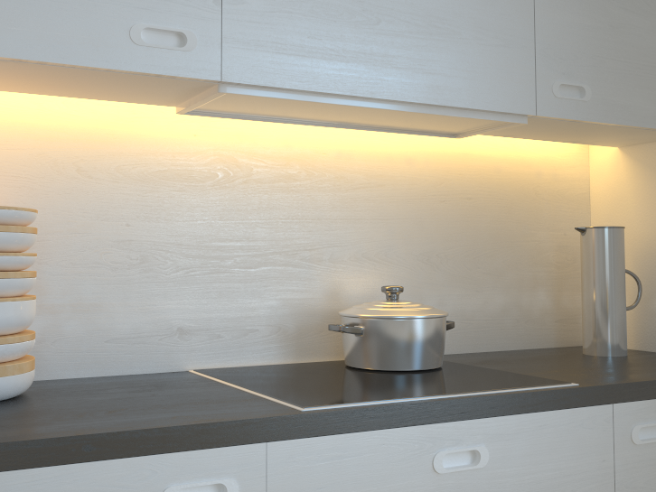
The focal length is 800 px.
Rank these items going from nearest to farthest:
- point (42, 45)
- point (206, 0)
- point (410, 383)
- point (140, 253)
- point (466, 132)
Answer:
point (42, 45), point (206, 0), point (410, 383), point (140, 253), point (466, 132)

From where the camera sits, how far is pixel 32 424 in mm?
1240

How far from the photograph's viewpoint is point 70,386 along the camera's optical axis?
1.62 m

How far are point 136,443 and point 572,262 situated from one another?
5.48ft

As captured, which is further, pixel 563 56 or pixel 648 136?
pixel 648 136

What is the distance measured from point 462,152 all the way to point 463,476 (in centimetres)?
105

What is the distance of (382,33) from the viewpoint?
170 centimetres

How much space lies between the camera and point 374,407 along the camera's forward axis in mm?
1428

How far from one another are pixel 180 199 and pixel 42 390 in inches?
21.4

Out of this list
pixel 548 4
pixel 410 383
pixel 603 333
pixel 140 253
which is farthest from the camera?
pixel 603 333

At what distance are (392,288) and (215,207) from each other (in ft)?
1.54

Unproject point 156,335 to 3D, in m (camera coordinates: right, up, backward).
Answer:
(-0.40, -0.21, -1.84)

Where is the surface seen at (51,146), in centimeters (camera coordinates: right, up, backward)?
(-61, 22, -172)

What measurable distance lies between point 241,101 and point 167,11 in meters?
0.27

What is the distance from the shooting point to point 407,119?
6.22 ft

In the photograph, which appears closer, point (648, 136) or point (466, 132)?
point (466, 132)

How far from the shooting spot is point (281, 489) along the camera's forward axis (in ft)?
4.38

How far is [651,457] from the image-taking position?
5.83 ft

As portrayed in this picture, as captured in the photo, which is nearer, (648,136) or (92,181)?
(92,181)

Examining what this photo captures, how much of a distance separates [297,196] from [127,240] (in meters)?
0.45

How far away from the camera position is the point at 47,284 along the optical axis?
1713 mm

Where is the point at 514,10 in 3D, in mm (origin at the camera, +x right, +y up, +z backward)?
(437, 554, -1884)

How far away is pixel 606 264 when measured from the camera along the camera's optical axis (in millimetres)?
2230
